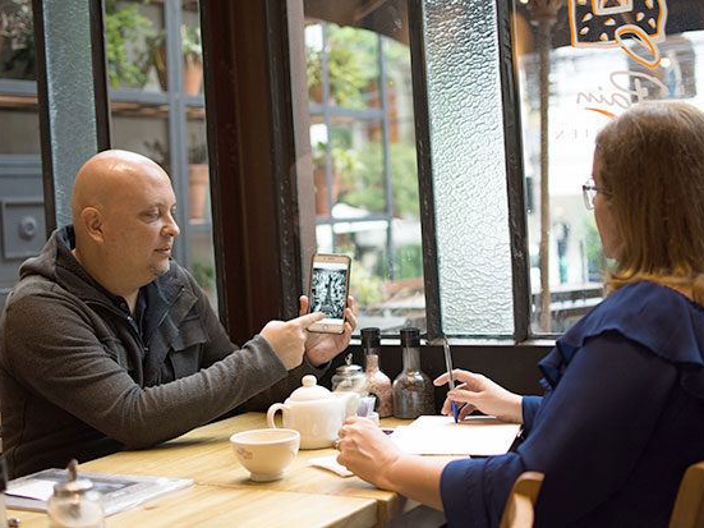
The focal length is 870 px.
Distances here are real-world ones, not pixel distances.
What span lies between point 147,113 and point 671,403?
5.07 metres

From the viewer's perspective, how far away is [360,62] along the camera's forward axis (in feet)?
24.8

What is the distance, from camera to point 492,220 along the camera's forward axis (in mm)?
2261

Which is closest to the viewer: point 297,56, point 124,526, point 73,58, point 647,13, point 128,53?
point 124,526

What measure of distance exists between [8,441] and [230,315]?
0.71 meters

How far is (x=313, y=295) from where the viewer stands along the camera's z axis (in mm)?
2176

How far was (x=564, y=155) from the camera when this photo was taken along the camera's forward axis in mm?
2162

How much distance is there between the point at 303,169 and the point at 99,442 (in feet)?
2.98

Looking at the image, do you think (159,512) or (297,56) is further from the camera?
(297,56)

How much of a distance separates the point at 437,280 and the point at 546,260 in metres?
0.29

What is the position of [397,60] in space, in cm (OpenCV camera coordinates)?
(39, -174, 748)

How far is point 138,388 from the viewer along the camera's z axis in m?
1.93

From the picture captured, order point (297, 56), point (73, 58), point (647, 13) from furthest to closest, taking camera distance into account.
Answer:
point (73, 58) → point (297, 56) → point (647, 13)

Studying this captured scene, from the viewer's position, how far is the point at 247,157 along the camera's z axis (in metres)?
2.49

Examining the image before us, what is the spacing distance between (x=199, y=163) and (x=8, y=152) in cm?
141

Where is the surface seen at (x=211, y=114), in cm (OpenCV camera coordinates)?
(-40, -43, 252)

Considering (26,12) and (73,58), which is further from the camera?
(26,12)

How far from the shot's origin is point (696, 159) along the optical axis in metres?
1.36

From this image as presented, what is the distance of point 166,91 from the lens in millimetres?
5728

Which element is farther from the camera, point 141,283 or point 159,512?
point 141,283

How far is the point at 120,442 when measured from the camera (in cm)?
211

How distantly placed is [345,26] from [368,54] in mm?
5374

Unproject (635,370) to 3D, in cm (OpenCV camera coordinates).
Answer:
(41, 15, 126)
